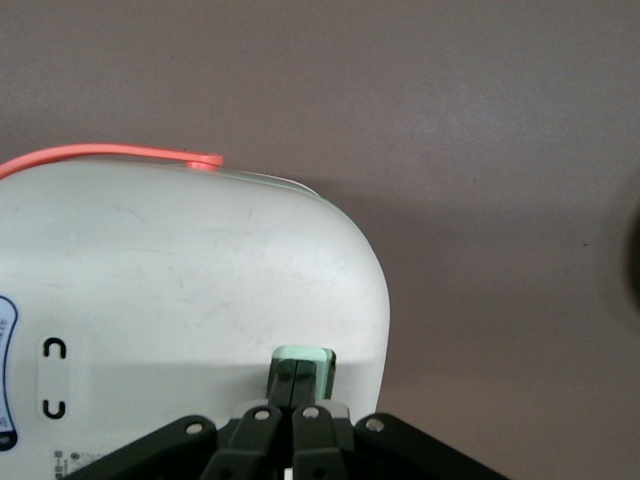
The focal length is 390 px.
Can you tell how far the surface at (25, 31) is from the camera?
Its depth is about 28.1 cm.
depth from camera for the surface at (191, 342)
It's about 14.4 cm away.
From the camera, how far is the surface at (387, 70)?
Close to 30.7 cm.
